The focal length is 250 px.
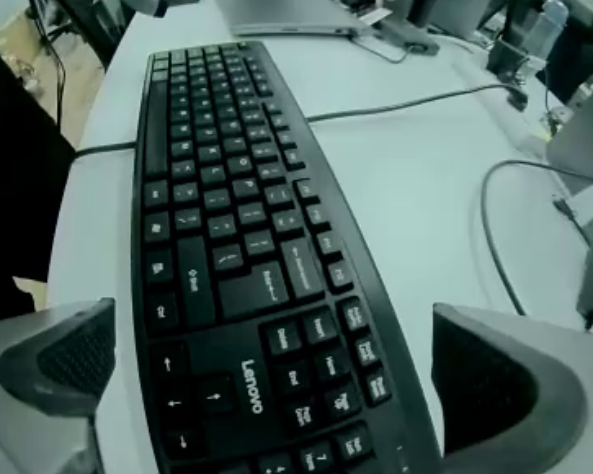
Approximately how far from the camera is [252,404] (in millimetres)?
113

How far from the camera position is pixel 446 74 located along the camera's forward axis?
1.179 feet

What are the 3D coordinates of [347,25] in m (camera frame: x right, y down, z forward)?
(0.098, -0.347, 0.321)

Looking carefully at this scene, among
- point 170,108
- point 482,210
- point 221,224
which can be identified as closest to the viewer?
point 221,224

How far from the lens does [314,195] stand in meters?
0.163

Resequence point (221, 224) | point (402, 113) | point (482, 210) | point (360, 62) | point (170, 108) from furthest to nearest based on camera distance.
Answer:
point (360, 62) → point (402, 113) → point (482, 210) → point (170, 108) → point (221, 224)

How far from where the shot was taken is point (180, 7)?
1.061 feet

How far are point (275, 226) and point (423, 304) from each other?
0.122 metres

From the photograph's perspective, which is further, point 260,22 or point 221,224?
point 260,22

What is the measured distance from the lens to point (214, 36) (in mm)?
281

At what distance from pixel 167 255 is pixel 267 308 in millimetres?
63

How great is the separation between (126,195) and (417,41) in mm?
527

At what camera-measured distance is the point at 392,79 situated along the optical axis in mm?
305

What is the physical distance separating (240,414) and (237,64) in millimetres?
287

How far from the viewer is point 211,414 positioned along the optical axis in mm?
107

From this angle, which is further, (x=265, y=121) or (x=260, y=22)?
(x=260, y=22)

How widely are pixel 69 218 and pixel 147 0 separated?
168 millimetres

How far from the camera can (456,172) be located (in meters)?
0.243

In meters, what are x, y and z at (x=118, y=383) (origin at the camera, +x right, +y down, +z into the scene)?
(-0.098, 0.091, 0.116)

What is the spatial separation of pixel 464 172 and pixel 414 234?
12.2 centimetres

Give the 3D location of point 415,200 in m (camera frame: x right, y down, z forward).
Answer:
(0.108, -0.030, 0.214)

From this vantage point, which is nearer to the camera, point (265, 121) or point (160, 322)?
point (160, 322)

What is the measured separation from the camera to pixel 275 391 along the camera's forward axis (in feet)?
0.388
